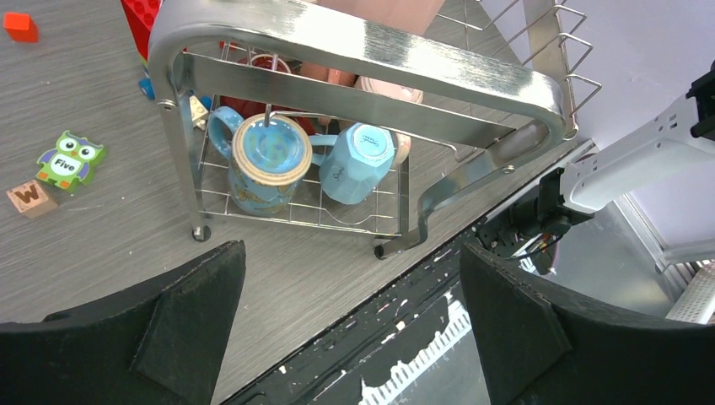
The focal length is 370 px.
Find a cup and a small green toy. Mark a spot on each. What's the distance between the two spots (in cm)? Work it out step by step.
Cup: at (356, 164), depth ≈ 42.4 cm
Small green toy: at (67, 162), depth ≈ 44.5 cm
Gap in the image plane ≈ 35.6 cm
Depth gap = 44.5 - 42.4 = 2.1 cm
Distance = sqrt(gap in the image plane^2 + depth gap^2) = sqrt(35.6^2 + 2.1^2) = 35.7 cm
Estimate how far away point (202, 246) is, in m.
0.485
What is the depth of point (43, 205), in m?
0.420
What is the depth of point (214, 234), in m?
0.495
